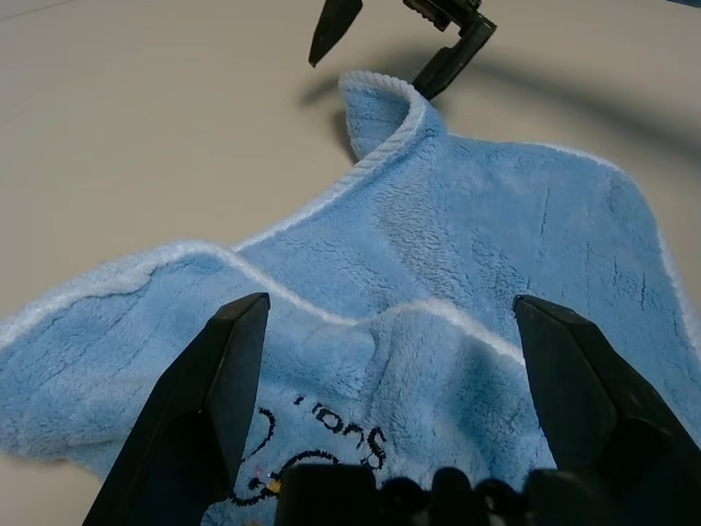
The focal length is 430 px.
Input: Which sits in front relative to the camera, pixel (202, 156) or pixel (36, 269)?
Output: Pixel (36, 269).
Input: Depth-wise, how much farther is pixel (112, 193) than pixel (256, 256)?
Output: Pixel (112, 193) is farther by 1.6 in.
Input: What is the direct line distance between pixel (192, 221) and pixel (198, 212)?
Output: ~0.3 in
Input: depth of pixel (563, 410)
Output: Its depth is about 3.5 in.
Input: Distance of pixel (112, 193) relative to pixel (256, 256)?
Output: Straight line: 4.3 in.
